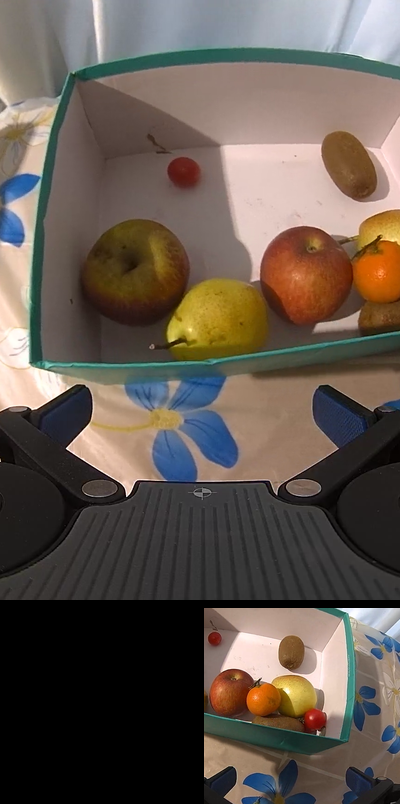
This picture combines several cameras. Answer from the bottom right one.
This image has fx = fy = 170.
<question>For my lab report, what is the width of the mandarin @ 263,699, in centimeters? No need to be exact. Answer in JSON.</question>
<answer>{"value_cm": 4}</answer>
